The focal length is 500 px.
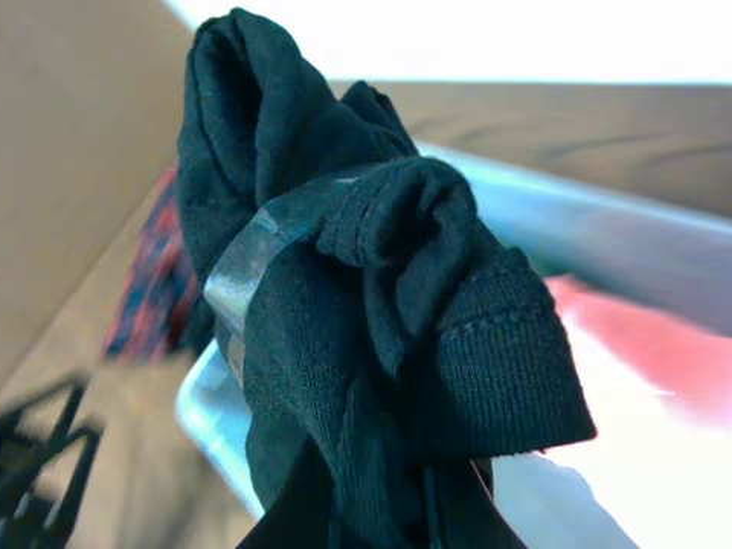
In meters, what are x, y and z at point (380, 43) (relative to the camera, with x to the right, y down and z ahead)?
(0.020, -0.312, 0.665)

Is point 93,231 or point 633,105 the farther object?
point 93,231

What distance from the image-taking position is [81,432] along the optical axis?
36.0 centimetres

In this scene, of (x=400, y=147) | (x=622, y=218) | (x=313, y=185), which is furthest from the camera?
(x=622, y=218)

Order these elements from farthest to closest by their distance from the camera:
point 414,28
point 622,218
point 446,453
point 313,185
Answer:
point 414,28
point 622,218
point 313,185
point 446,453

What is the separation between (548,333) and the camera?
76 mm

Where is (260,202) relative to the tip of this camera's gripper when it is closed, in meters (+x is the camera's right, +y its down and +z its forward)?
(-0.026, -0.049, 0.007)

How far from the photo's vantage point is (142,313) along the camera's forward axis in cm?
67.4

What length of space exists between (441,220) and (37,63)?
3.048 ft

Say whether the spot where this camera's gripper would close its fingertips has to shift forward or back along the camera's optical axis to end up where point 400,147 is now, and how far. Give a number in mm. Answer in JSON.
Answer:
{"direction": "forward", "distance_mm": 33}

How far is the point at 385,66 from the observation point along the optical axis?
70.8 cm

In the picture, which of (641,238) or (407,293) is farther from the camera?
(641,238)

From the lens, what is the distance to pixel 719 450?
25.5 centimetres

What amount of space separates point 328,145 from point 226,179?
0.024 meters

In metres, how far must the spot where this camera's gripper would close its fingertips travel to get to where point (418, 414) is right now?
0.020

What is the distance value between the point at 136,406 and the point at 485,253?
2.199 feet

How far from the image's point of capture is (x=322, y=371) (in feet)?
0.260

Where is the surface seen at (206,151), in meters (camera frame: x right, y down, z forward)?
(-0.036, -0.028, 0.115)

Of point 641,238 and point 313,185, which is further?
point 641,238

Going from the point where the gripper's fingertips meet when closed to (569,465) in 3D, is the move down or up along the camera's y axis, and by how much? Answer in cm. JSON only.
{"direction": "down", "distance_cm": 10.0}

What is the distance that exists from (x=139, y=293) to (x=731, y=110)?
721 mm

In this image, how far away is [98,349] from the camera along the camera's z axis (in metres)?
0.765

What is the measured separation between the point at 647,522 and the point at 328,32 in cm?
70.0

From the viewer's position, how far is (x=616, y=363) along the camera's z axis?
30.1 centimetres

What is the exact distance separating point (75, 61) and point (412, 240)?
0.931 metres

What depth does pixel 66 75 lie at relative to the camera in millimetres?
807

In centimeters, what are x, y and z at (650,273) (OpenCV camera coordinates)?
(17.8, -0.1, 30.0)
